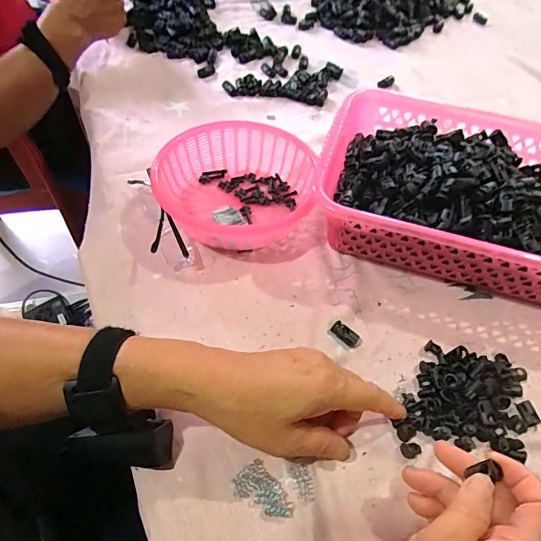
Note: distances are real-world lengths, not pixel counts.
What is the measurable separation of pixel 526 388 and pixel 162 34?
0.69m

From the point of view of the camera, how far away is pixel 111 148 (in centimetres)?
52.3

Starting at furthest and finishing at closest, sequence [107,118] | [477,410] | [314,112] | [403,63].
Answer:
[403,63], [314,112], [107,118], [477,410]

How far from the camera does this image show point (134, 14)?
73.0cm

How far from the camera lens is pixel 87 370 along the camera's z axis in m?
0.26

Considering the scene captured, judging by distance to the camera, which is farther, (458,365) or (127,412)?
(458,365)

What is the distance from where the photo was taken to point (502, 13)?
0.87 m

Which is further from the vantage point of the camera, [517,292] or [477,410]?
[517,292]

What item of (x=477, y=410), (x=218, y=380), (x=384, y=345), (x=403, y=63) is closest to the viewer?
(x=218, y=380)

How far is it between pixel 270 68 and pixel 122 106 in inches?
9.01

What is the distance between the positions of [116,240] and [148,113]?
0.720 feet

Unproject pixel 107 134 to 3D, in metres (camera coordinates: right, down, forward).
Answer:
(-0.200, -0.162, 0.535)

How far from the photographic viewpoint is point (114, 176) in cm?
49.2

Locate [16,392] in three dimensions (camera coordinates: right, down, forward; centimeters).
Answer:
(-16.1, 7.8, 25.4)

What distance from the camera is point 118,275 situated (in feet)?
1.34

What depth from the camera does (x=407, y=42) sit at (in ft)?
2.48

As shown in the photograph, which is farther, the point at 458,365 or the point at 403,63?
the point at 403,63

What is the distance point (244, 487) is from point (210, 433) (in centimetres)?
4.8

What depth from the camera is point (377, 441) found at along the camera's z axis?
1.038ft

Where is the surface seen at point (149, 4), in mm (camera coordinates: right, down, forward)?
(-199, -424, 745)

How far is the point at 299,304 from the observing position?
40.2 cm

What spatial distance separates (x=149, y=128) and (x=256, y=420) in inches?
16.79

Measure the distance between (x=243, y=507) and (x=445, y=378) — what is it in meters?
0.19
